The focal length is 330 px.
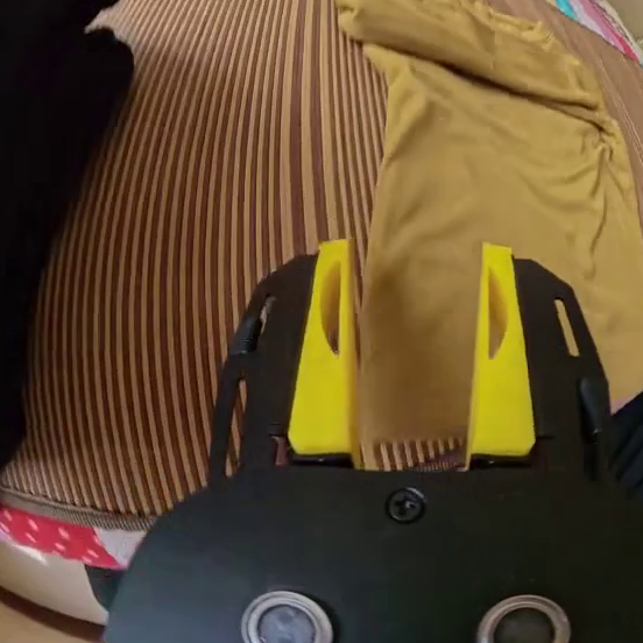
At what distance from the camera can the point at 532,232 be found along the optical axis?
291mm

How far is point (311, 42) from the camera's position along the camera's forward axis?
26.3 cm

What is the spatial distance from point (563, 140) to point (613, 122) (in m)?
0.240

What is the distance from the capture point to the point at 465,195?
0.277m

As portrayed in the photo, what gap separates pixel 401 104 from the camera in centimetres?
27.4

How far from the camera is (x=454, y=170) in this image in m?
0.279

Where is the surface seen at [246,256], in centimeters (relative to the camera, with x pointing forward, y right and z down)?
(22.6, -5.3, -4.2)

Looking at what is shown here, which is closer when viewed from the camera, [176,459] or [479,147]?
[176,459]

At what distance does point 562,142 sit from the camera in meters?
0.330

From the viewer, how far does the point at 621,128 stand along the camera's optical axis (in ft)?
1.309

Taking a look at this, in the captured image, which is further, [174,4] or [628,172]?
[628,172]

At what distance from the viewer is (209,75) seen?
0.772 ft

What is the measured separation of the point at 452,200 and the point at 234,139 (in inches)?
7.91

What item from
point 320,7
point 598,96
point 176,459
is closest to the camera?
point 176,459

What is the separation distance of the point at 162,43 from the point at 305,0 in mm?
180

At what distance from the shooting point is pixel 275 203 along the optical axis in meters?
0.235

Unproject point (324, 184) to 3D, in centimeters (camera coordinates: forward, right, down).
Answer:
(24.7, -0.1, -10.6)

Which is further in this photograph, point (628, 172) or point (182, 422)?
point (628, 172)

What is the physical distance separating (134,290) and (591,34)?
1202 mm

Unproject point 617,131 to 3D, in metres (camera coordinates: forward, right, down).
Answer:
(0.372, 0.551, -0.348)

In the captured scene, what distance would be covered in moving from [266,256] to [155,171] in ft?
0.354

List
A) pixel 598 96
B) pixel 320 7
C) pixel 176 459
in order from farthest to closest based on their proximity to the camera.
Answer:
1. pixel 598 96
2. pixel 320 7
3. pixel 176 459

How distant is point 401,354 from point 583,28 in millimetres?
1077
